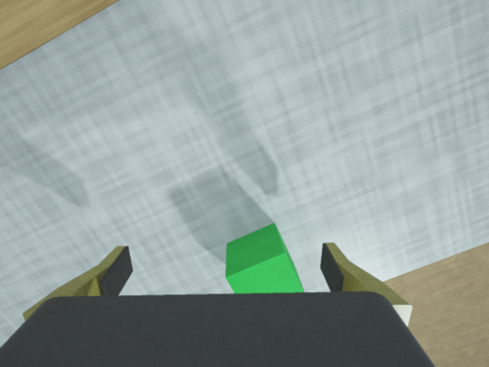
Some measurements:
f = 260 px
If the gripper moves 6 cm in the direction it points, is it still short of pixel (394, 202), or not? no
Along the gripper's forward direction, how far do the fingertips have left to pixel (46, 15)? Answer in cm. 3 cm
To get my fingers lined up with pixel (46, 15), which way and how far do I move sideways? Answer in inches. left by 4 in
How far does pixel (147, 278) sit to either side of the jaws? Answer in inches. left by 2 in
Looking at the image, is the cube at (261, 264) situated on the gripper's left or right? right
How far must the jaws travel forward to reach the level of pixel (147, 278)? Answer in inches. 1 in
